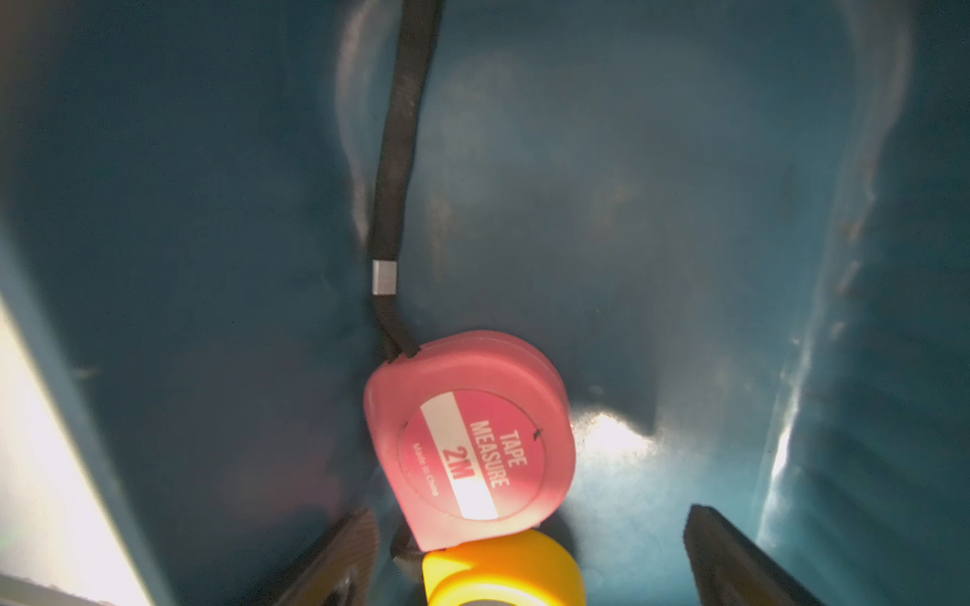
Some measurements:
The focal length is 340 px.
Operator: Gripper needs to go left or right to reach the pink tape measure at (469, 440)?
A: right
B: left
Robot: B
Operator: How should the jaws travel relative to themselves to get to the yellow tape measure at (501, 572)?
A: 0.002 m to the left, 0.038 m down, 0.005 m forward
B: 0.002 m to the left, 0.038 m up, 0.005 m forward
Robot: A
